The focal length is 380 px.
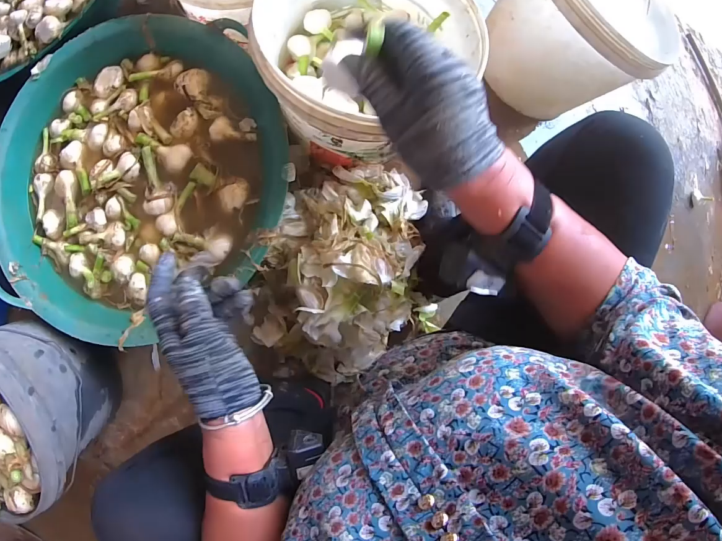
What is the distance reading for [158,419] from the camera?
0.67 metres

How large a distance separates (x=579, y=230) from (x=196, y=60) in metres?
0.59

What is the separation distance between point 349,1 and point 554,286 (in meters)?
0.52

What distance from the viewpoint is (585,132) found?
325 mm

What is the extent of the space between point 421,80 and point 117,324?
55.1cm

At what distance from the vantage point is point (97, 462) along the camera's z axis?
2.088 ft

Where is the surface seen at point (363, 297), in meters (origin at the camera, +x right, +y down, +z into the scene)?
(0.003, 0.038, 0.550)

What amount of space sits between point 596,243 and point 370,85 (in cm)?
21.7

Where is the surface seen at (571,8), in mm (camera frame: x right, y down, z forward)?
(320, -356, 383)

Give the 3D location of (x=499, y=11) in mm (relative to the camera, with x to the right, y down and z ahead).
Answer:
(276, -460, 546)

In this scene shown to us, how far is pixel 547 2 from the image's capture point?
1.356 feet

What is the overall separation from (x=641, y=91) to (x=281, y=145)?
1024mm

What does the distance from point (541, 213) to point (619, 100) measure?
33.81 inches

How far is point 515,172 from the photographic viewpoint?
26.3cm

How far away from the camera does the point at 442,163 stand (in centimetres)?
24.5

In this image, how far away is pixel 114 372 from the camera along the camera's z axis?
60.6cm

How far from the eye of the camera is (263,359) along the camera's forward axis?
0.68 metres

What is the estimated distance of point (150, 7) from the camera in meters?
0.58
